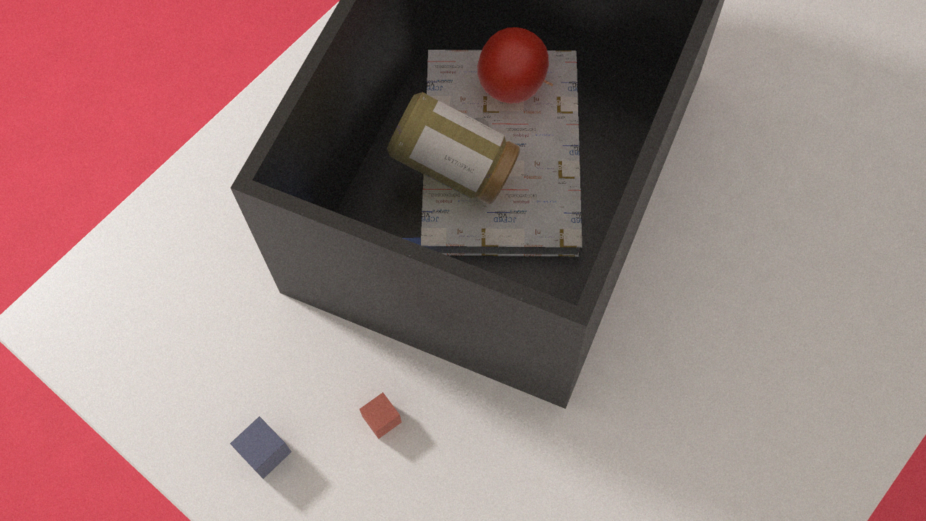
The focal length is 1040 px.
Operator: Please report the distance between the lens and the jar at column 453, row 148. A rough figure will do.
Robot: 97 centimetres
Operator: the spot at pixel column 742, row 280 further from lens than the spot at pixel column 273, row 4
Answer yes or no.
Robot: No
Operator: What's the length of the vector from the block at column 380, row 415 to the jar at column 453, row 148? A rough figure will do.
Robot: 25 centimetres
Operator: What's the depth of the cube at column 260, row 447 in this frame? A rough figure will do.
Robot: 93 centimetres
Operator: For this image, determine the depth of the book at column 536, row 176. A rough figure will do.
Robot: 104 centimetres
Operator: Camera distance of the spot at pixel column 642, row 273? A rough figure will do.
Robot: 103 centimetres
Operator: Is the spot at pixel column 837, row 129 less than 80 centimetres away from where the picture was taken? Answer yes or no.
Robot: No
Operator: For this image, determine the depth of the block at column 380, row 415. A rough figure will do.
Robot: 95 centimetres
